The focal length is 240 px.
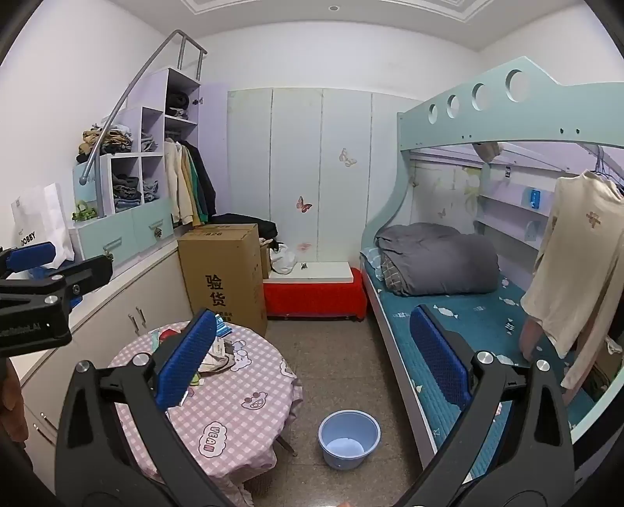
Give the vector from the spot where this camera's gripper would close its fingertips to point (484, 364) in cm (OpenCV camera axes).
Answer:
(5.9, 0.7, -7.0)

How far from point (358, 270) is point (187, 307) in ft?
4.60

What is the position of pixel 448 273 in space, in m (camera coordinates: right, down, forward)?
(0.849, 0.211, 1.339)

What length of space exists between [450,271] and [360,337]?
0.81 meters

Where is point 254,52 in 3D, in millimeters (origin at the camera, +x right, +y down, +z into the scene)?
(-505, -1600, 1549)

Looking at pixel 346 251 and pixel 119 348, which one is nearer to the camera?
pixel 119 348

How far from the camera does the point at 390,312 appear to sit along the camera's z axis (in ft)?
4.18

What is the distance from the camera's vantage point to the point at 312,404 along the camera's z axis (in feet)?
3.63

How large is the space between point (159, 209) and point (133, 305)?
0.62m

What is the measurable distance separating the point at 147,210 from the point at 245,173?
91.7cm

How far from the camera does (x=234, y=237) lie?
1.29 meters

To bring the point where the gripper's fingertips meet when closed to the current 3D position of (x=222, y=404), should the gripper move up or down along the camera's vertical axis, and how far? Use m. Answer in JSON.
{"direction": "down", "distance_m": 0.350}

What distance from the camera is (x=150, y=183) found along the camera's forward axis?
1213 mm

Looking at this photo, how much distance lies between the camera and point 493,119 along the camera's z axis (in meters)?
0.63

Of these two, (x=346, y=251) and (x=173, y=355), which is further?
(x=346, y=251)

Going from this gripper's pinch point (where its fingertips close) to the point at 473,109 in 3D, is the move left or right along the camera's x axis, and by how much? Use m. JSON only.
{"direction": "right", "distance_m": 0.675}

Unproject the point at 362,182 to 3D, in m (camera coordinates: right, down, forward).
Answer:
(0.398, -0.464, 1.884)

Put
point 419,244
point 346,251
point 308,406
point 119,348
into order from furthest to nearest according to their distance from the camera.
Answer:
point 346,251
point 419,244
point 308,406
point 119,348

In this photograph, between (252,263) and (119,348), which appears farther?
(252,263)

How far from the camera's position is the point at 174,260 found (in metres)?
1.27

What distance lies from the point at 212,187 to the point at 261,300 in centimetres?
96.2

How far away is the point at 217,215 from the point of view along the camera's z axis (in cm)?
186.2

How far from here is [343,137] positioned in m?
1.78

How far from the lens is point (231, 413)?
41.6 centimetres

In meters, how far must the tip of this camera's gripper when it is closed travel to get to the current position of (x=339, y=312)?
1.77

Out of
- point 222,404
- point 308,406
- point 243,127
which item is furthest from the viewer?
point 243,127

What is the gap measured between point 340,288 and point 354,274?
0.26 m
